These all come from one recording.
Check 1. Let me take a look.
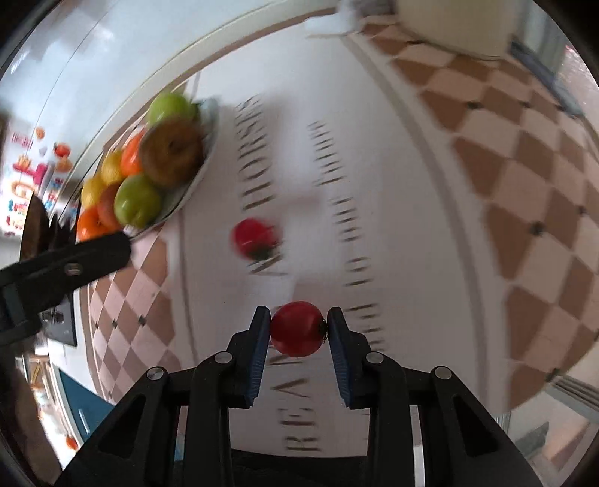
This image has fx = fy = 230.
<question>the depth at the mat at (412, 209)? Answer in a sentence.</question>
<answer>Along the camera's viewing axis, the mat at (412, 209) is 14.1 centimeters out.</answer>
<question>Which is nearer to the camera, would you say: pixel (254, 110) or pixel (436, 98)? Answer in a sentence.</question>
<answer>Pixel (254, 110) and pixel (436, 98) differ in depth, and the closer of them is pixel (436, 98).</answer>
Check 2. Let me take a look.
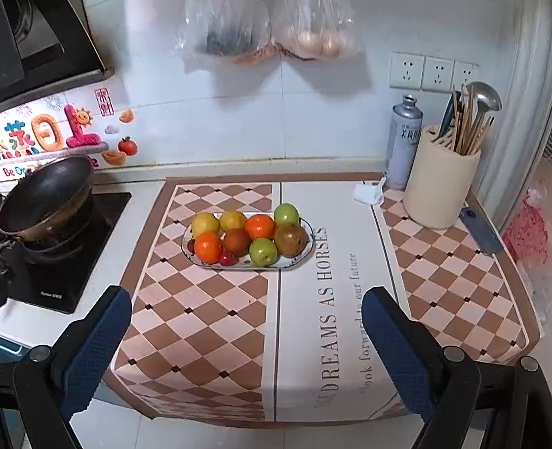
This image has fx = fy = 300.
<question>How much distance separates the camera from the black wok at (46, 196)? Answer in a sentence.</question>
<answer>In this image, the depth of the black wok at (46, 196) is roughly 68.2 centimeters.</answer>
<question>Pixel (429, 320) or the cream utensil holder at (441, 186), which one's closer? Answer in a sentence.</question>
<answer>Of the cream utensil holder at (441, 186) and pixel (429, 320), nearest the camera position is pixel (429, 320).</answer>
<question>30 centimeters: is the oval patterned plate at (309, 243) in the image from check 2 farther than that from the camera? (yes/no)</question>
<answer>yes</answer>
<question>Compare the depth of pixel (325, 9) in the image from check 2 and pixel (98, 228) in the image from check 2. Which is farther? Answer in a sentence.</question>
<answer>As for pixel (325, 9) in the image from check 2 and pixel (98, 228) in the image from check 2, the farther away is pixel (98, 228) in the image from check 2.</answer>
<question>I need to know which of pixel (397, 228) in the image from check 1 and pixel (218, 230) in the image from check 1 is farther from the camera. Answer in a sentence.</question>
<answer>Between pixel (397, 228) in the image from check 1 and pixel (218, 230) in the image from check 1, the more distant from the lens is pixel (218, 230) in the image from check 1.</answer>
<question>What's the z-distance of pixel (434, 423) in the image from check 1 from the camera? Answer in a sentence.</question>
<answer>Measured from the camera, pixel (434, 423) in the image from check 1 is 4.5 centimeters away.</answer>
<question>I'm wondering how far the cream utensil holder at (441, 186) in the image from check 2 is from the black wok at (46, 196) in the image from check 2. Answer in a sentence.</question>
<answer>A string stretched from the black wok at (46, 196) in the image from check 2 to the cream utensil holder at (441, 186) in the image from check 2 would measure 101.0 centimeters.</answer>
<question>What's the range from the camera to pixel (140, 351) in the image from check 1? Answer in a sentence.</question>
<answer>The camera sees pixel (140, 351) in the image from check 1 at a depth of 20.7 centimeters.</answer>
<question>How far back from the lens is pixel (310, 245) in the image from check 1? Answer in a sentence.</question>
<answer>The distance from the camera to pixel (310, 245) in the image from check 1 is 16.0 centimeters.</answer>
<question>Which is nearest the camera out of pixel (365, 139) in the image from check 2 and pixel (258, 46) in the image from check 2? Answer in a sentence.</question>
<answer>Comparing how far pixel (365, 139) in the image from check 2 and pixel (258, 46) in the image from check 2 are from the camera, the nearer is pixel (258, 46) in the image from check 2.</answer>
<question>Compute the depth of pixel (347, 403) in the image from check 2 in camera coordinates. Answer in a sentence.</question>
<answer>In camera coordinates, pixel (347, 403) in the image from check 2 has a depth of 49.4 centimeters.</answer>
